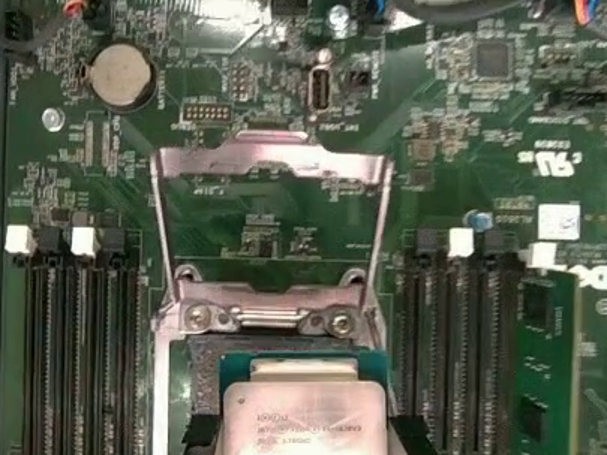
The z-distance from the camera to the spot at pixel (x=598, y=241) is 0.200 m.
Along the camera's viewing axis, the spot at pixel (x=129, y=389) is 0.194 m out.
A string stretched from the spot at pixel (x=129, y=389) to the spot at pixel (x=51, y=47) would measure 0.117 m.
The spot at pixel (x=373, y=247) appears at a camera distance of 0.191 m.
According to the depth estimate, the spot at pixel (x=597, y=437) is 0.201 m from the camera.
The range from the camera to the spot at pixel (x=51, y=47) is 0.193 m.
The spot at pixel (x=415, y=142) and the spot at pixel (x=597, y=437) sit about 0.114 m from each other.
